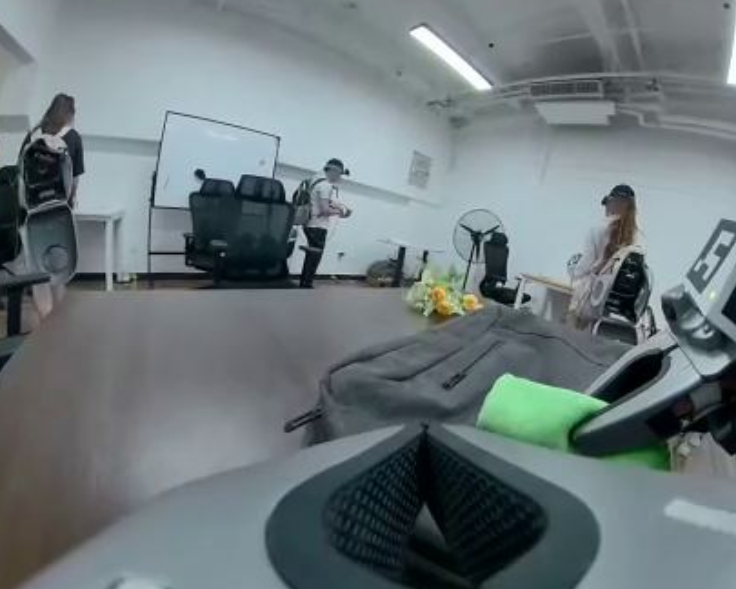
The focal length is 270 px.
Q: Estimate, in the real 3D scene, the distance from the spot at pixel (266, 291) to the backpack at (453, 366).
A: approximately 0.49m
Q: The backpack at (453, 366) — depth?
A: approximately 0.32m
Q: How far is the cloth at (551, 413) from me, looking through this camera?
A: approximately 0.16m
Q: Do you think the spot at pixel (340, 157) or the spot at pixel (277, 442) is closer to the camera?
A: the spot at pixel (277, 442)
